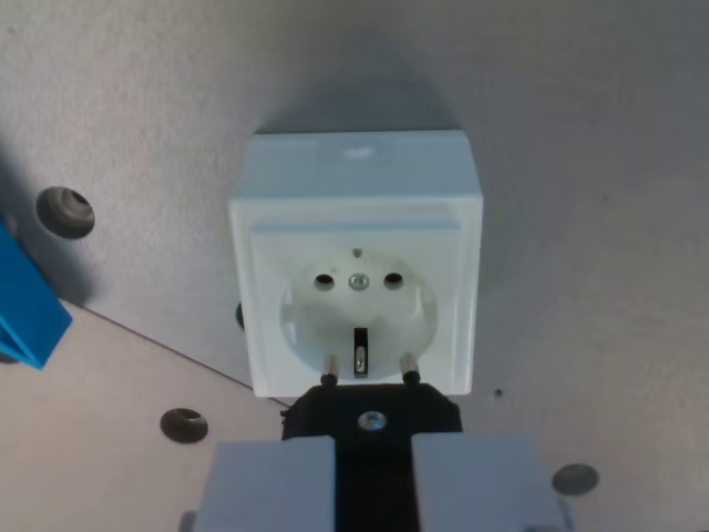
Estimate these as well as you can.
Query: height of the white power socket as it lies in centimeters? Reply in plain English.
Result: It's 5 centimetres tall.
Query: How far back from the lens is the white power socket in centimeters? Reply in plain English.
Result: Its depth is about 16 centimetres.
